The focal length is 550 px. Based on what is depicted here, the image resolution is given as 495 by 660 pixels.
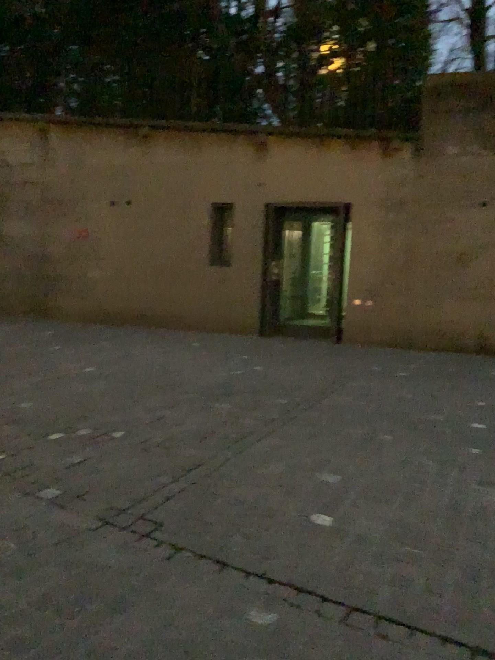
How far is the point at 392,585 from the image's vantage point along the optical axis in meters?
2.12

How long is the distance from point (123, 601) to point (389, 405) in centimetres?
298

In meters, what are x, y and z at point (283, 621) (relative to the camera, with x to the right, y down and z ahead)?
(0.13, 1.02, 1.88)

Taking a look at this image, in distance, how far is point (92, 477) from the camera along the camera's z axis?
297cm

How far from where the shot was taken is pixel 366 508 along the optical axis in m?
2.73

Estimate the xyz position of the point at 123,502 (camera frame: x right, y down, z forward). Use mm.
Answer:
(-602, 882, 2697)

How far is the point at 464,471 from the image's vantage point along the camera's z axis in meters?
3.21

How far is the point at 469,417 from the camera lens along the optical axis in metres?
4.18

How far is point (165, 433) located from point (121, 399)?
89 centimetres

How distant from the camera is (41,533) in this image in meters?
2.36

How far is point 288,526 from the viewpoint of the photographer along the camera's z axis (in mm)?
2541

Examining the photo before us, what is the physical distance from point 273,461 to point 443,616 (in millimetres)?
1445

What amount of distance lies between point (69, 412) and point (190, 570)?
7.35ft

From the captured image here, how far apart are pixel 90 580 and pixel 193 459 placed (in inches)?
50.9

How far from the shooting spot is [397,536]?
8.11 feet

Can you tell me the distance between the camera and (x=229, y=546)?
2350mm

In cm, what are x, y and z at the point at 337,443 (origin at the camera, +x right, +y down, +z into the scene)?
(60, 79, 359)
